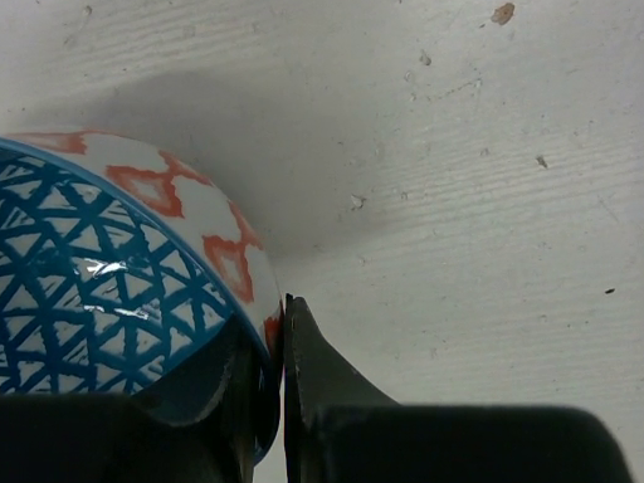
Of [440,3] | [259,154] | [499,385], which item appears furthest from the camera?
[499,385]

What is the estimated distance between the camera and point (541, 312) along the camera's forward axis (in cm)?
18.3

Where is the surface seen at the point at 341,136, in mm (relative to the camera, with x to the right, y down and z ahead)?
(6, -34, 159)

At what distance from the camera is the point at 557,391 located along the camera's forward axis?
19.9cm

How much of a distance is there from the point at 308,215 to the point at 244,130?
0.036 metres

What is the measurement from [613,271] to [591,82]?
0.219ft

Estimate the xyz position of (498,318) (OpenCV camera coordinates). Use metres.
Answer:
(0.066, 0.029, 0.186)

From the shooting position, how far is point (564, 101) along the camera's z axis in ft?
0.495

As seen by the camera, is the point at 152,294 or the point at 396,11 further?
the point at 152,294

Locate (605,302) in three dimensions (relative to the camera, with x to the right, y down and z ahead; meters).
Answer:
(0.102, 0.022, 0.180)

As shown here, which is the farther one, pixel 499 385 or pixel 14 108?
pixel 499 385

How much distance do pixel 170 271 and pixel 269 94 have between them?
0.217ft

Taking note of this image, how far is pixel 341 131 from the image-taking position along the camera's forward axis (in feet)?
0.518

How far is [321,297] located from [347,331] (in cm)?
1.8

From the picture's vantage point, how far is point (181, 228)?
0.330 feet

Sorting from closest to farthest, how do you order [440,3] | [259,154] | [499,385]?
1. [440,3]
2. [259,154]
3. [499,385]

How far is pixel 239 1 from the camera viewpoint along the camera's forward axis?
143mm

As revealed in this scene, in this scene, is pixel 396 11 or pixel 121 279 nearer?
pixel 396 11

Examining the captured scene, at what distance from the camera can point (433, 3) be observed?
141 mm

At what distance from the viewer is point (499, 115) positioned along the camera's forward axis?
154mm

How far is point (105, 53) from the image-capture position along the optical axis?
0.151m

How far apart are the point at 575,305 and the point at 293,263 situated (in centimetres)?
10.3
